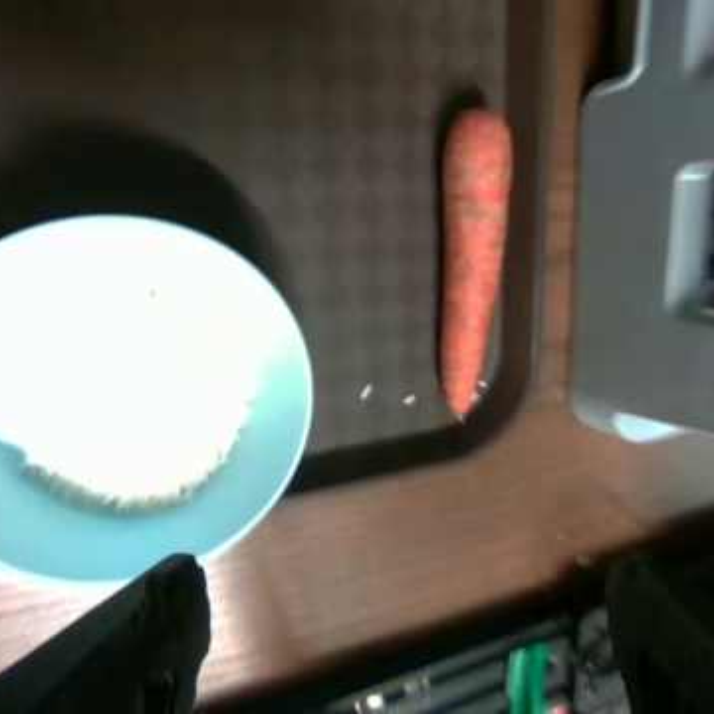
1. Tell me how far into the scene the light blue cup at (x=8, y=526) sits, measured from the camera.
It's roughly 8.0 in from the lens.
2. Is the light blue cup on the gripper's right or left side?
From what I can see, left.
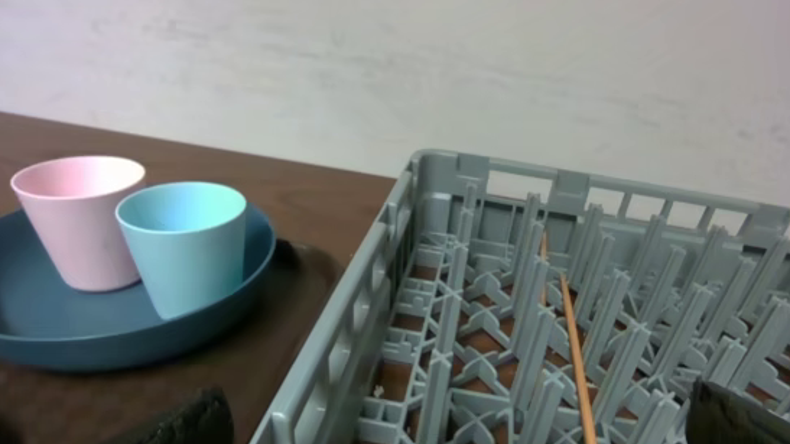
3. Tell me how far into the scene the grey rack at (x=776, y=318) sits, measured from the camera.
It's roughly 12.4 in from the lens.
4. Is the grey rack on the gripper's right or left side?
From what I can see, right.
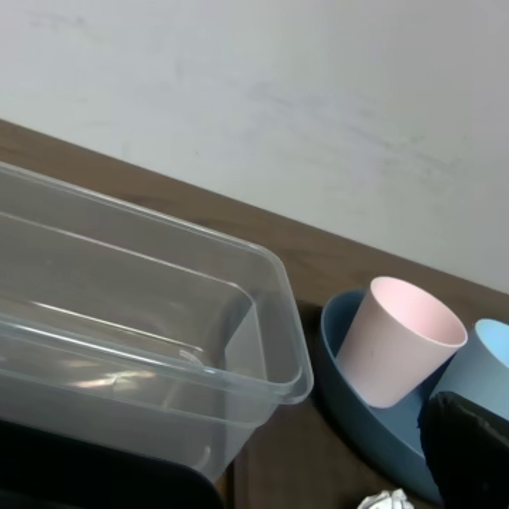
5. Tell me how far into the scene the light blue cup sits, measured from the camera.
It's roughly 12.4 in from the lens.
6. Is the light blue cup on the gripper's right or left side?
From what I can see, right.
